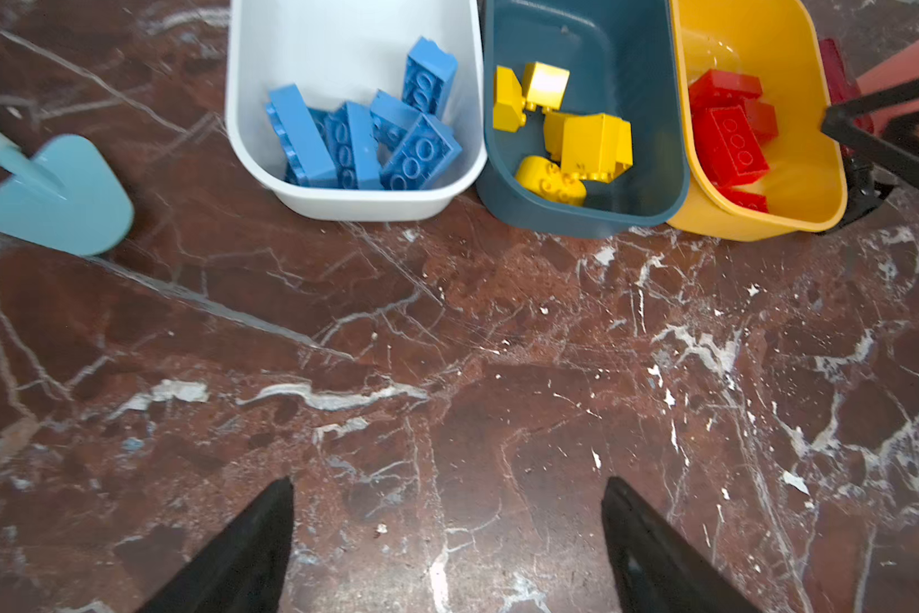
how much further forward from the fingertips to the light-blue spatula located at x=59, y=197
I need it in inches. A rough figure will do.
Around 7 in to go.
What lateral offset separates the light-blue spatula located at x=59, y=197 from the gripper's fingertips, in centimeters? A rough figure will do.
25 cm to the left.
